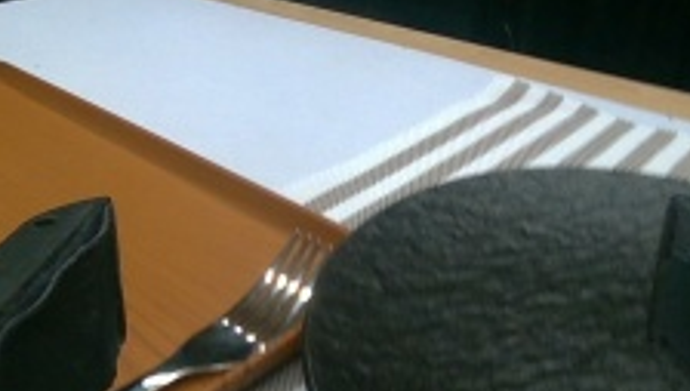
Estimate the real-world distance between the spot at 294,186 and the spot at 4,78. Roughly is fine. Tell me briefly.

Straight line: 25 cm.

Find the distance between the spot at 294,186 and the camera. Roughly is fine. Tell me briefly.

33 cm, roughly.

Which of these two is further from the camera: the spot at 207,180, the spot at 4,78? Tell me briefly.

My answer is the spot at 4,78.

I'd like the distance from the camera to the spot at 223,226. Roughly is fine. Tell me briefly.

29 cm.

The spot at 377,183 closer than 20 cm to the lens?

no

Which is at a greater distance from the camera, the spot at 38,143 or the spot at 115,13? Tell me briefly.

The spot at 115,13 lies farther out.

